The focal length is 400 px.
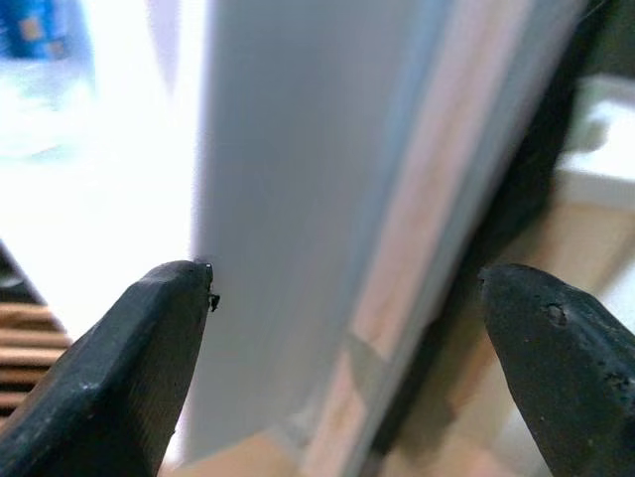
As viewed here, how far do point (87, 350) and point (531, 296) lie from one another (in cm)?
8.0

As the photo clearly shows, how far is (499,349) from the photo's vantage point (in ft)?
0.305

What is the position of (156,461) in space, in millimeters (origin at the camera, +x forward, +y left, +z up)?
(74, 30, -42)

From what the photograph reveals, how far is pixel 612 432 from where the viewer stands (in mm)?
61

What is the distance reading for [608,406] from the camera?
0.201ft

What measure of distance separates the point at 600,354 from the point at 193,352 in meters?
0.080

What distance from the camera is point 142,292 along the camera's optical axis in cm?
7.1

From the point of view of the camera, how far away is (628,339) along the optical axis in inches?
2.52

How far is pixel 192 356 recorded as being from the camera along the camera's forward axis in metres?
0.093

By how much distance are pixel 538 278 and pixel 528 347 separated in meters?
0.014

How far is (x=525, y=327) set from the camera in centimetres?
8.2

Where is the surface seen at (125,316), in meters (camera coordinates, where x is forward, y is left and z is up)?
(0.065, 0.031, -0.013)

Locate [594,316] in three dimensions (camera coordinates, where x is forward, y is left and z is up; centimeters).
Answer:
(6.9, -4.9, -1.4)

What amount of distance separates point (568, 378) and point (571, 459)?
0.014m

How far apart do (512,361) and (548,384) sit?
1.2 centimetres

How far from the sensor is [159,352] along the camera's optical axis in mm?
69

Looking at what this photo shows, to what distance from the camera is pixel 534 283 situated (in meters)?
0.082
